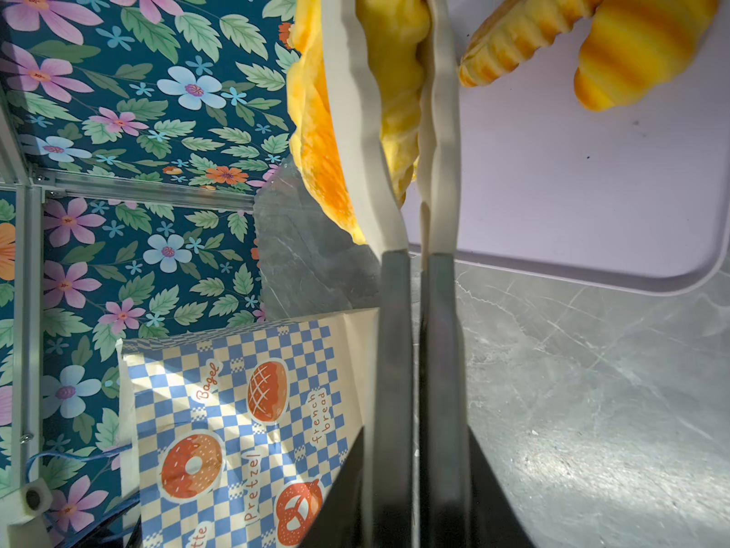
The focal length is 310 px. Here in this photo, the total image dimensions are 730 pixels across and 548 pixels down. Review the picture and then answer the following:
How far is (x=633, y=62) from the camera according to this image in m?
0.17

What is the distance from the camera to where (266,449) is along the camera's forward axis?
0.32 m

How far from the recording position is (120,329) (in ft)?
2.43

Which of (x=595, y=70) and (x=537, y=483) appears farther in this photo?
(x=537, y=483)

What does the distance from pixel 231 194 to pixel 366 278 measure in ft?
1.88

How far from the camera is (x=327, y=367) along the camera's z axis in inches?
14.25

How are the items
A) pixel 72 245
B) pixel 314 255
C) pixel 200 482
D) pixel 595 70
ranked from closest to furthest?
pixel 595 70 < pixel 200 482 < pixel 314 255 < pixel 72 245

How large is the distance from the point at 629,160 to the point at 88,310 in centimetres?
92.2

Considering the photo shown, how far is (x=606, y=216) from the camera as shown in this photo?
0.22 meters

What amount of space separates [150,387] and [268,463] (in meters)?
0.12

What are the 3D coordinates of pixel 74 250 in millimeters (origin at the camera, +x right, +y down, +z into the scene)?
(-578, -47, 725)

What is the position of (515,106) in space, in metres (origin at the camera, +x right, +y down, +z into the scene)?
(0.145, -0.152, 0.273)

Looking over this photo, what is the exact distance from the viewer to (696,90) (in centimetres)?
17.2

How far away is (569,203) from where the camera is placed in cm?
23.9

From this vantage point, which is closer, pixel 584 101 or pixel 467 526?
pixel 467 526

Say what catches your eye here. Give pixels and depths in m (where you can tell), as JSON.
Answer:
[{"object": "ridged loaf", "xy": [515, 42], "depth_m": 0.222}, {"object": "lilac tray", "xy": [595, 190], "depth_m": 0.222}, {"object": "croissant", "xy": [633, 51], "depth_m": 0.169}, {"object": "yellow-orange pastry", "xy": [316, 119]}]

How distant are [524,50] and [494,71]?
0.091 ft

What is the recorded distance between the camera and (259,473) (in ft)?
1.04
